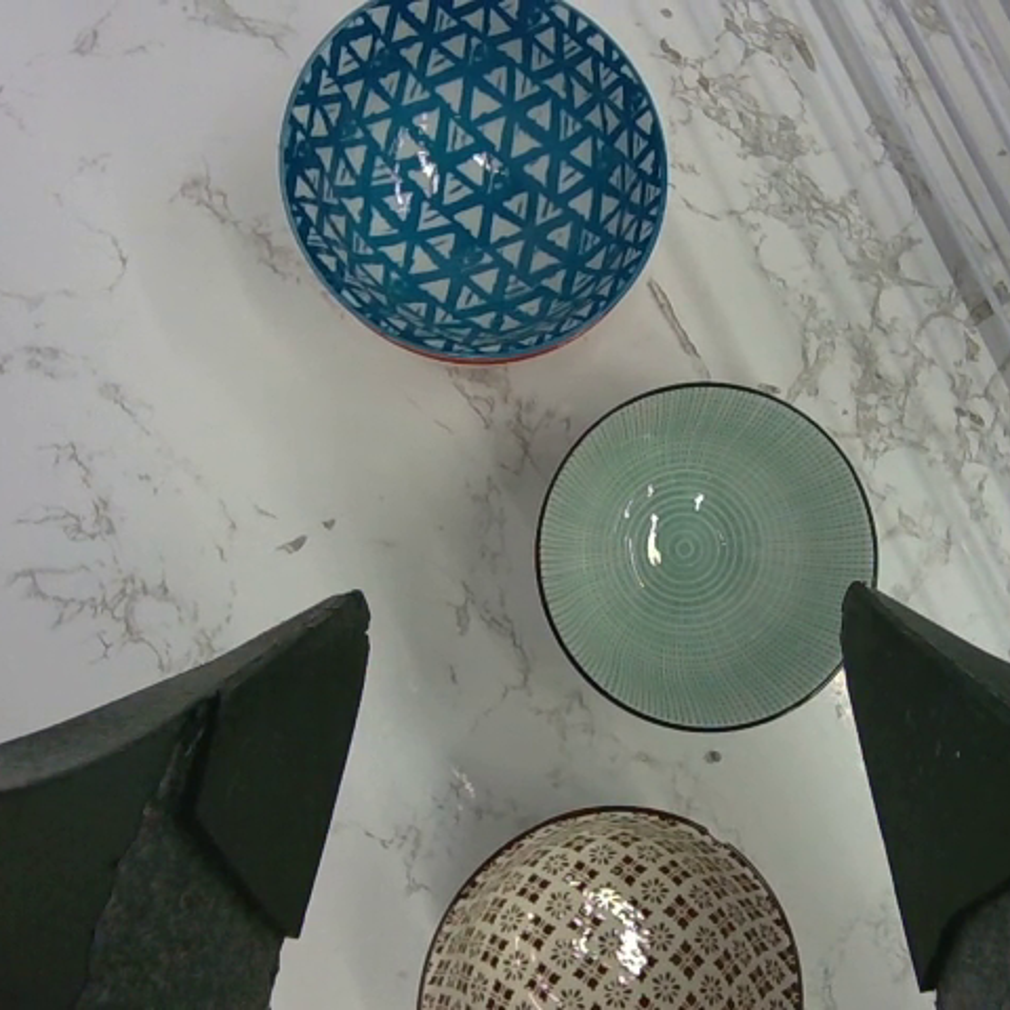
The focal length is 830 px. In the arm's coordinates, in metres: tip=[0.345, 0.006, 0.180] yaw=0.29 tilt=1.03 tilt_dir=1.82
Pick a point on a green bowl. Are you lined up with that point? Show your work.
Green bowl: pixel (705, 546)
Where the gripper would land if it went straight down: (579, 621)
Offset right in the image: about 0.049 m
Offset up in the image: about 0.028 m
Image right, in the arm's axes = (cos(yaw), sin(yaw)) = (cos(0.29), sin(0.29)) = (0.958, 0.286)
Image up, in the arm's axes = (-sin(yaw), cos(yaw)) = (-0.286, 0.958)
Move = offset right * image right + offset up * image up = 0.049 * (0.958, 0.286) + 0.028 * (-0.286, 0.958) = (0.039, 0.041) m
Goal = tip + move = (0.345, 0.006) + (0.039, 0.041) = (0.384, 0.047) m
Length of the move = sqrt(0.039^2 + 0.041^2) = 0.057 m
Lined up (within 0.02 m)? 0.057 >= 0.02, so no
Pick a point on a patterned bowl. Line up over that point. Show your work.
Patterned bowl: pixel (476, 146)
Where the gripper would land if it went straight down: (579, 621)
Offset right in the image: about -0.037 m
Offset up in the image: about 0.169 m
Image right, in the arm's axes = (cos(yaw), sin(yaw)) = (cos(0.29), sin(0.29)) = (0.958, 0.286)
Image up, in the arm's axes = (-sin(yaw), cos(yaw)) = (-0.286, 0.958)
Move = offset right * image right + offset up * image up = -0.037 * (0.958, 0.286) + 0.169 * (-0.286, 0.958) = (-0.084, 0.151) m
Goal = tip + move = (0.345, 0.006) + (-0.084, 0.151) = (0.261, 0.157) m
Length of the move = sqrt((-0.084)^2 + 0.151^2) = 0.173 m
Lined up to begin with (within 0.02 m)? 0.173 >= 0.02, so no
